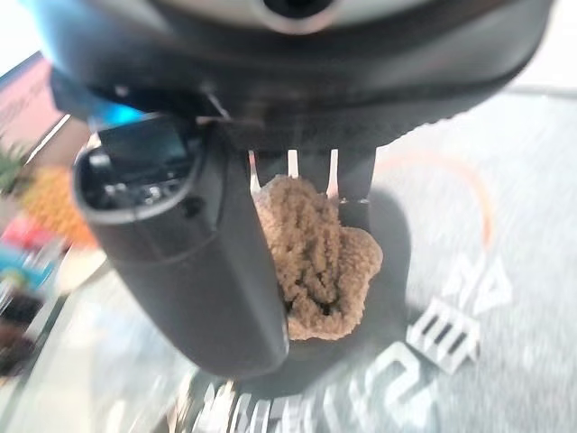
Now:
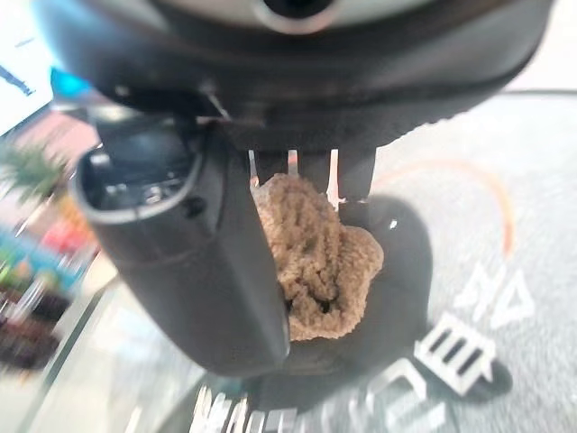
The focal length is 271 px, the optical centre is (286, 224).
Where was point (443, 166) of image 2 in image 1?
[440, 162]
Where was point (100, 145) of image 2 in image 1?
on the gripper
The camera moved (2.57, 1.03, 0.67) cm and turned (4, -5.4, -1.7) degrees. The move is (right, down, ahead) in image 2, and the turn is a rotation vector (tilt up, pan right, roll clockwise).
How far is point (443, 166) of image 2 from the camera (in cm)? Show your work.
Match in image 1: (440, 162)
Lens distortion: small
Corrected for the turn = (440, 162) rotated by (-4, 5.4, 1.7) degrees = (475, 184)
Parallax in x = 475 − 443 = 32 px
Pixels from centre = 475 − 286 = 189 px
Depth = (focal length × move right − pixels from centre × move ahead) / parallax = (271 × 2.57 − 189 × 0.67) / 32 = (696.47 − 126.63) / 32 = 569.84 / 32 = 17.8 cm
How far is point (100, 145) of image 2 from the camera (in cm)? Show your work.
Match in image 1: it moves with the camera, so can't triangulate
Estimated depth ≈ 5.8 cm
